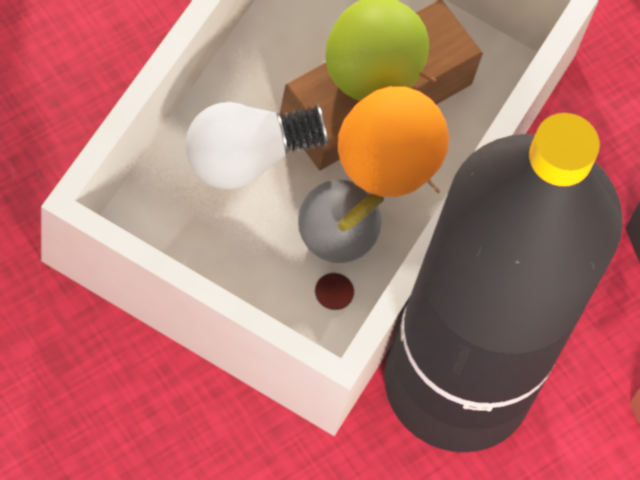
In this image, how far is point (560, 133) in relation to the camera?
1.082 meters

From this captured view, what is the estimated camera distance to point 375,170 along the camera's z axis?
4.285 ft

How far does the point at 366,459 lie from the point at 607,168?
0.245 metres

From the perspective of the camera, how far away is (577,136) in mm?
1082

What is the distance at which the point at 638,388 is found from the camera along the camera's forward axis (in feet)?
4.504

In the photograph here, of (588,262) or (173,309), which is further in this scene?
(173,309)

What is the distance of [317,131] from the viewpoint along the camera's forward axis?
134.9 cm

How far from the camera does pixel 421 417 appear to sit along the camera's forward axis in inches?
51.90

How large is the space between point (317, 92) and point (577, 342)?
21.4cm

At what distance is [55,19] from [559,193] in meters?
0.450

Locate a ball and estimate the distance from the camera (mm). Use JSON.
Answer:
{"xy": [326, 220], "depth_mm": 1343}

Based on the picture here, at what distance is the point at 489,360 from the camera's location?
1215 millimetres

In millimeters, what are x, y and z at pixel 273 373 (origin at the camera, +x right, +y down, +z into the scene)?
(-26, 75, 1312)

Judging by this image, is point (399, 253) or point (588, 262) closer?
point (588, 262)

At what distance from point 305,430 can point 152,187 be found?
0.175m

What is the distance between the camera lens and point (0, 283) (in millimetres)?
1356

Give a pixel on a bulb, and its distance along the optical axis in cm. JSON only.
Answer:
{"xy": [248, 141], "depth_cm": 133.2}

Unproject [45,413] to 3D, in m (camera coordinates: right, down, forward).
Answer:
(-0.156, 0.099, 1.327)
